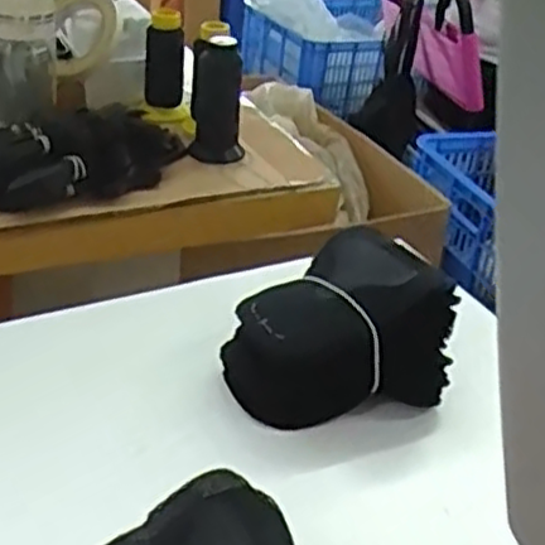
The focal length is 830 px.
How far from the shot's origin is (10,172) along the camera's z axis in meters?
0.733

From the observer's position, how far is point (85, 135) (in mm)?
729

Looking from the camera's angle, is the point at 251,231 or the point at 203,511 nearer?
the point at 203,511

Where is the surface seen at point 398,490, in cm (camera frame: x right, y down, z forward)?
(7.8, 13.5, 53.4)

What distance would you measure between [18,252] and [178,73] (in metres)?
0.333

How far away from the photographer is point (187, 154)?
852mm

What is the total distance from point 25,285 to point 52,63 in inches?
9.48

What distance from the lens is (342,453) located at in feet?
1.817

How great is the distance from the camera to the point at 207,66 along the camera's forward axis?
0.834m

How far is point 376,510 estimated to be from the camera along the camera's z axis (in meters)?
0.525

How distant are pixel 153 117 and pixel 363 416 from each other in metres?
0.441

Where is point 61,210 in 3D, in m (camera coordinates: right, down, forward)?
(-0.190, -0.056, 0.740)

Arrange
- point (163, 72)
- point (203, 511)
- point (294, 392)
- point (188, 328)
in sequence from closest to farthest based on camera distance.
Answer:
point (203, 511)
point (294, 392)
point (188, 328)
point (163, 72)

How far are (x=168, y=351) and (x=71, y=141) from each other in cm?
23.8

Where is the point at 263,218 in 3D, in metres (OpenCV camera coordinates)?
(-0.010, -0.054, 0.830)

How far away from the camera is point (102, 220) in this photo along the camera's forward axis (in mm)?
758

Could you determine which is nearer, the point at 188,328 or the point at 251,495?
the point at 251,495

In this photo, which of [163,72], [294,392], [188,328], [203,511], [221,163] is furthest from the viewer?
[163,72]

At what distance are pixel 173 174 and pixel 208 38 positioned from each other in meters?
0.143

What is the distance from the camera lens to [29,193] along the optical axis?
2.395 feet

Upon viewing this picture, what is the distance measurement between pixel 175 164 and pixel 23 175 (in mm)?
171

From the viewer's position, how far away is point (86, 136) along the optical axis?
72.9cm

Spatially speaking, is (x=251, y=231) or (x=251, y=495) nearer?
(x=251, y=495)
